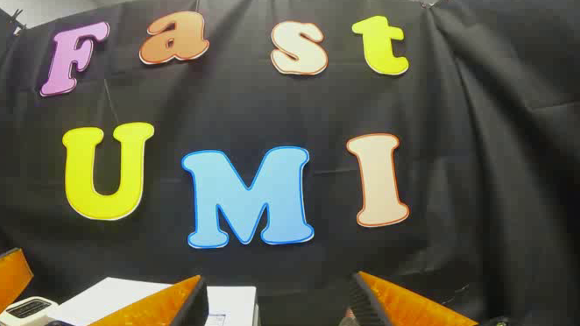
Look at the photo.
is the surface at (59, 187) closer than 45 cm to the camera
no
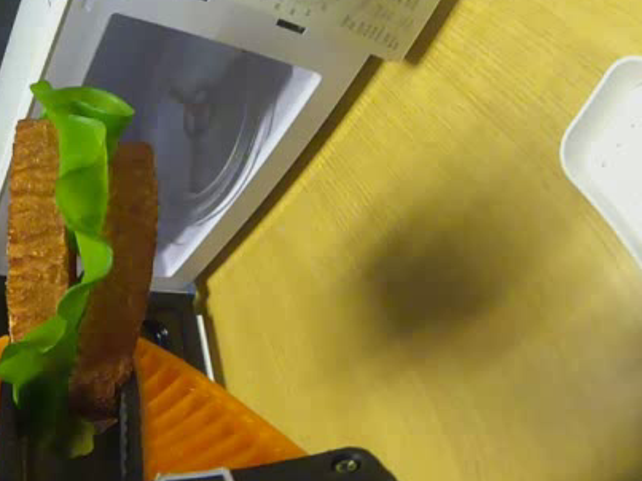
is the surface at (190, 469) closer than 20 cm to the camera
yes
